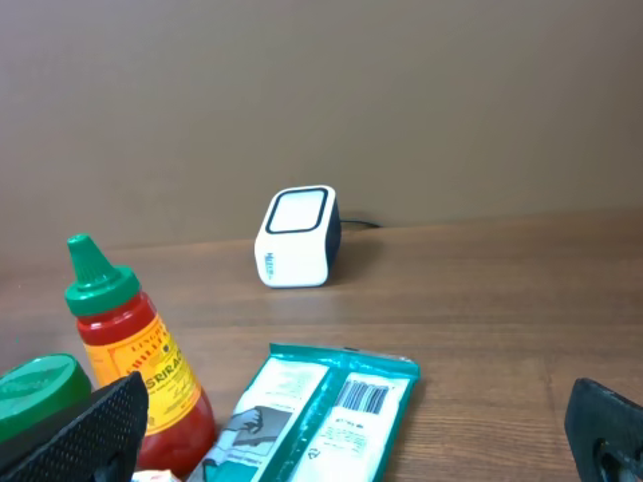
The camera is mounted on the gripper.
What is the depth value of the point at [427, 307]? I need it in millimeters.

~437 mm

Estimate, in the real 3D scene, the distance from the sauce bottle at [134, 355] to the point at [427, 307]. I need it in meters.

~0.27 m

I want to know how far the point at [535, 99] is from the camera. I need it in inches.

~20 in

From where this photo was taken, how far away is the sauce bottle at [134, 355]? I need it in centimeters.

~28 cm

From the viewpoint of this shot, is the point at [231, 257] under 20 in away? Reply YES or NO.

NO

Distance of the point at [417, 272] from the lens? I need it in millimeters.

~505 mm

